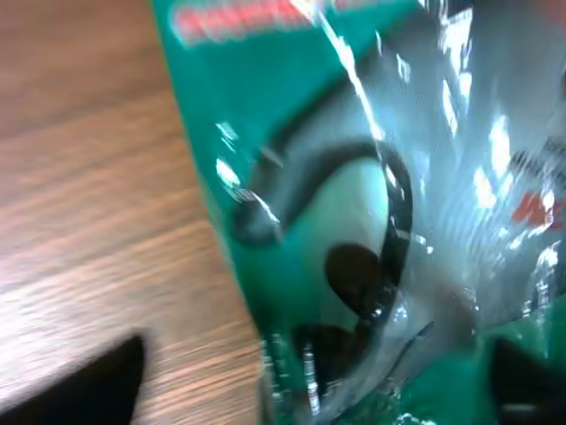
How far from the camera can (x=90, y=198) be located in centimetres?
13.7

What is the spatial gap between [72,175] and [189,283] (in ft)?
0.180

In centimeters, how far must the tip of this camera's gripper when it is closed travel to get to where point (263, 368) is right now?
4.6

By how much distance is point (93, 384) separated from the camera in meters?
0.078

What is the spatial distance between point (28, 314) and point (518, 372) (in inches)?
5.87

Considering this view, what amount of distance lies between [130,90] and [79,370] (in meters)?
0.096

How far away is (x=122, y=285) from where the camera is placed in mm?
136

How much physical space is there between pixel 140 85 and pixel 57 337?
0.298 feet

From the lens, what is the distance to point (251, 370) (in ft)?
0.437

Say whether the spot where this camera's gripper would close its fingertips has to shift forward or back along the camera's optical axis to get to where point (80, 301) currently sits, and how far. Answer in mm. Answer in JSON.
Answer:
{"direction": "forward", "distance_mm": 42}

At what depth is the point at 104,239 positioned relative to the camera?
5.39 inches

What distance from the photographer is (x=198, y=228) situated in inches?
5.30

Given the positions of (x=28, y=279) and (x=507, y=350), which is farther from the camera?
(x=28, y=279)

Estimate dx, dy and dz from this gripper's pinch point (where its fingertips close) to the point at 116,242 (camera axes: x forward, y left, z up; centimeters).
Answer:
(4.2, 6.5, 2.4)

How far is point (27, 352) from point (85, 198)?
0.056m

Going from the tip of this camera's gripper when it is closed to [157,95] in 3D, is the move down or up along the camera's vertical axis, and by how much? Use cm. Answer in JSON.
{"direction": "up", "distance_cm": 7.5}

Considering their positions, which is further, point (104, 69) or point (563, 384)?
point (104, 69)

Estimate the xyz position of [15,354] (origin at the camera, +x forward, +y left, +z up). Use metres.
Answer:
(0.138, 0.090, -0.048)

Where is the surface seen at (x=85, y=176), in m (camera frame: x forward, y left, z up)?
(0.137, 0.067, 0.012)

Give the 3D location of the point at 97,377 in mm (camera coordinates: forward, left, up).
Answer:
(79, 37, -33)

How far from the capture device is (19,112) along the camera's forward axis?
139mm

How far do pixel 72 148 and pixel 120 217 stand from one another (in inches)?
1.15

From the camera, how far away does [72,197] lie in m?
0.138

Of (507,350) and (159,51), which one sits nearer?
(507,350)

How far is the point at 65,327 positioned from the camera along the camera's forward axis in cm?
13.7
